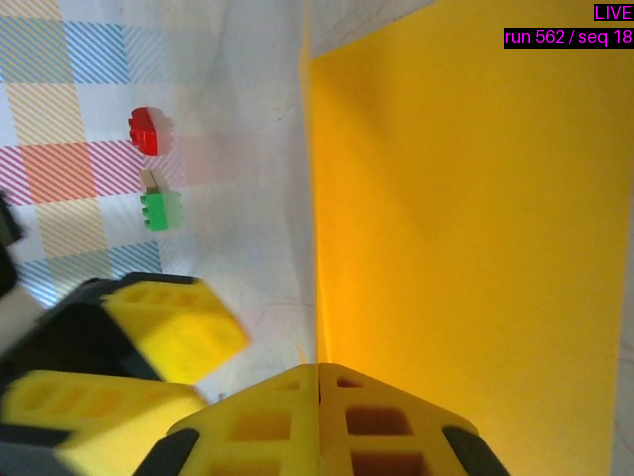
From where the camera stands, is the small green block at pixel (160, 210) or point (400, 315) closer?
point (400, 315)

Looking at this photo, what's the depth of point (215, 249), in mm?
297 mm

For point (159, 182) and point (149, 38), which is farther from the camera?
point (159, 182)

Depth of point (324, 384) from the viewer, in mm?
79 mm

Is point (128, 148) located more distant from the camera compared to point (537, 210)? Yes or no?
yes

